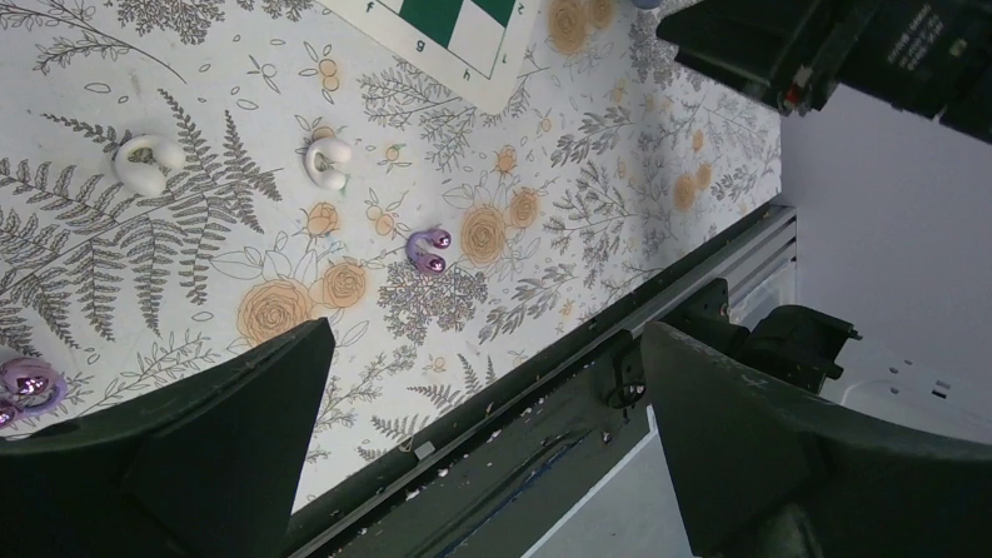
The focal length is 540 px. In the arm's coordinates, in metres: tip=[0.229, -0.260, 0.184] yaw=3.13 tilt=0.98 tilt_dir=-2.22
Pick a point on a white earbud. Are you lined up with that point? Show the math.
White earbud: at (140, 175)
Going straight down, the gripper lands at: (265, 264)
Offset right in the image ~ -0.054 m
Offset up in the image ~ 0.045 m
Image right, in the arm's axes = (cos(yaw), sin(yaw)) = (cos(3.13), sin(3.13)) = (-1.000, 0.012)
Image up, in the arm's axes = (-sin(yaw), cos(yaw)) = (-0.012, -1.000)
Move = offset right * image right + offset up * image up = -0.054 * (-1.000, 0.012) + 0.045 * (-0.012, -1.000) = (0.053, -0.046) m
Target = tip + move = (0.229, -0.260) + (0.053, -0.046) = (0.282, -0.306) m
Length of the move = sqrt(0.053**2 + (-0.046)**2) = 0.070 m
Lined up (within 0.02 m)? 0.070 >= 0.02, so no
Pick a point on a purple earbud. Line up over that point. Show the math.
Purple earbud: at (30, 379)
Going straight down, the gripper lands at: (265, 264)
Offset right in the image ~ -0.098 m
Offset up in the image ~ -0.034 m
Image right, in the arm's axes = (cos(yaw), sin(yaw)) = (cos(3.13), sin(3.13)) = (-1.000, 0.012)
Image up, in the arm's axes = (-sin(yaw), cos(yaw)) = (-0.012, -1.000)
Move = offset right * image right + offset up * image up = -0.098 * (-1.000, 0.012) + (-0.034) * (-0.012, -1.000) = (0.098, 0.033) m
Target = tip + move = (0.229, -0.260) + (0.098, 0.033) = (0.327, -0.227) m
Length of the move = sqrt(0.098**2 + 0.033**2) = 0.103 m
Lined up already (within 0.02 m)? 0.103 >= 0.02, so no
